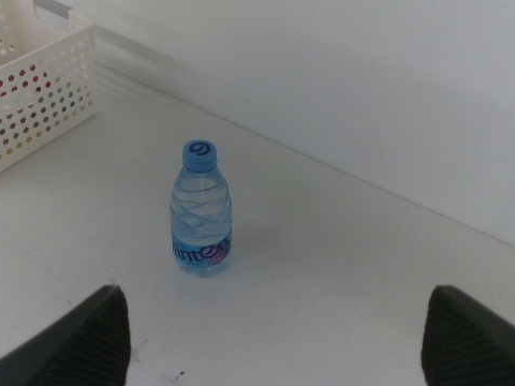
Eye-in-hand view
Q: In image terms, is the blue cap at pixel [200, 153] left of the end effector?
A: yes
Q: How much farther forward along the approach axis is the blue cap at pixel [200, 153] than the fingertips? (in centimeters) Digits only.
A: 32.7
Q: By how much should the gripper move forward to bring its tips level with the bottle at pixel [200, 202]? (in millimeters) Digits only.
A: 333
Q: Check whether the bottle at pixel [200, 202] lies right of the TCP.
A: no
